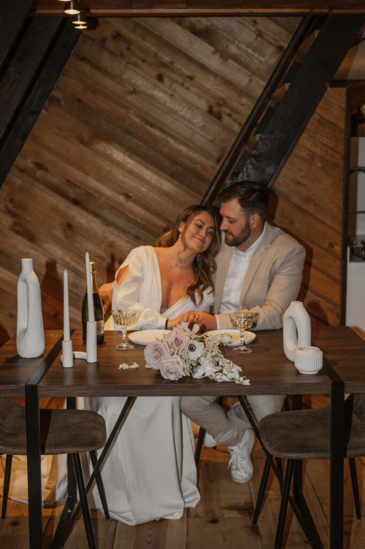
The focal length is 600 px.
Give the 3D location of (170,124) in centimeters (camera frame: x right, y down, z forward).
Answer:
(-9, -112, 450)

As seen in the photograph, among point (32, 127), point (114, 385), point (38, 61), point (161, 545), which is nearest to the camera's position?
point (114, 385)

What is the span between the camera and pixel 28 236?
15.3ft

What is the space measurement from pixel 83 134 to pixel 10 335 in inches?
65.3

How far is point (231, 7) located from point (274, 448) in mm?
2622

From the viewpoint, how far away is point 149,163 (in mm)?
4562

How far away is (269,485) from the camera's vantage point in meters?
3.07

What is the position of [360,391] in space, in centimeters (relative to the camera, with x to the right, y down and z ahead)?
(62, 41, 210)

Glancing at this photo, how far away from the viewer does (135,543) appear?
8.39 feet

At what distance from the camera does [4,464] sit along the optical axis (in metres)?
3.31

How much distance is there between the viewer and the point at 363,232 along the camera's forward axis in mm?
6312

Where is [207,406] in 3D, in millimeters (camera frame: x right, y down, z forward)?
(123, 644, 2938)

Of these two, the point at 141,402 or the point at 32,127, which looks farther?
the point at 32,127

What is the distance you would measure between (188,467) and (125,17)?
313 cm

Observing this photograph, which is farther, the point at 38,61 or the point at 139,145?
the point at 139,145

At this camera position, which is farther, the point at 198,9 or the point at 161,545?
the point at 198,9

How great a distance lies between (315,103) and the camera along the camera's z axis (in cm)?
376

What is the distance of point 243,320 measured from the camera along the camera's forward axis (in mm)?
2406

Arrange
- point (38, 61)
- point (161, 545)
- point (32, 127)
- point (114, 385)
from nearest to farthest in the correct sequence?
point (114, 385)
point (161, 545)
point (38, 61)
point (32, 127)

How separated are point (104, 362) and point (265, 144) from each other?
2048mm

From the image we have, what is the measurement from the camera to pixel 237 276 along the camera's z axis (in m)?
3.49

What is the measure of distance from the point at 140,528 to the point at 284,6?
2996mm

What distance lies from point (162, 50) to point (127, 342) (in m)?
2.60
